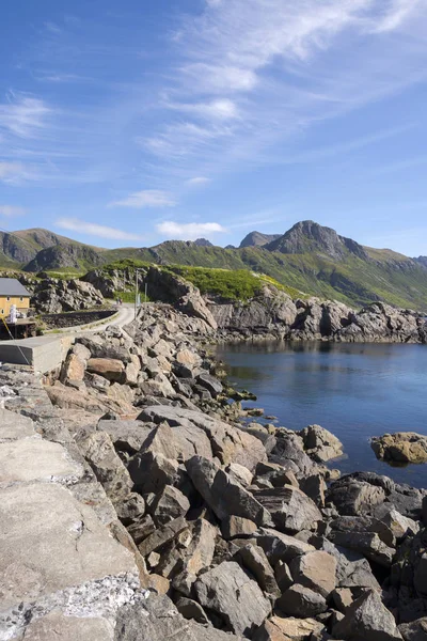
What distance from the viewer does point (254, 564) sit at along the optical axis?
437 inches

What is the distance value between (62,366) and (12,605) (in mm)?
20058

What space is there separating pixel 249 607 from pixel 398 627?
3.84 m

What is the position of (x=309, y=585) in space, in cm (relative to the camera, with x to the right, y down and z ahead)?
(231, 642, 1146)

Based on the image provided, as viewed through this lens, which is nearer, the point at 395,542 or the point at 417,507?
the point at 395,542

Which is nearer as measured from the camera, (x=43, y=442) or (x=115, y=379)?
(x=43, y=442)

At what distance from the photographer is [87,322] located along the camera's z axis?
66.9 m

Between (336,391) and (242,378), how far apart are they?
12248 mm

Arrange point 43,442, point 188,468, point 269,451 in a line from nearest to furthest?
1. point 43,442
2. point 188,468
3. point 269,451

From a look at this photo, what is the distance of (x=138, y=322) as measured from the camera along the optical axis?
74750 millimetres

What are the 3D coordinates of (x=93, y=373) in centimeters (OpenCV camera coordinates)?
(-717, 315, 2827)

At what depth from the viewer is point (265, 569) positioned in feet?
36.3

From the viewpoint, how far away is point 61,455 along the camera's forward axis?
9.34m

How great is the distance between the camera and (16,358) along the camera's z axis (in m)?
19.7

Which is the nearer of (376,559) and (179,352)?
(376,559)

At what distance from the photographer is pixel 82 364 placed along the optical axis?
88.0ft

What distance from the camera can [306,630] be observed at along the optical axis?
33.0 feet

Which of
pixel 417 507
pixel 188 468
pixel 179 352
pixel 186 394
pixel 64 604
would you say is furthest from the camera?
pixel 179 352

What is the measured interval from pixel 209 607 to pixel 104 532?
3881 mm

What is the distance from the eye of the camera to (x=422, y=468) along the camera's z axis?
30.9 meters

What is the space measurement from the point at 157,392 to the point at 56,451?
23.8 m

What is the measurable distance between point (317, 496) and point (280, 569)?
30.8 ft

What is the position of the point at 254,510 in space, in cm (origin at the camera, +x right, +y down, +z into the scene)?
(117, 541, 1353)
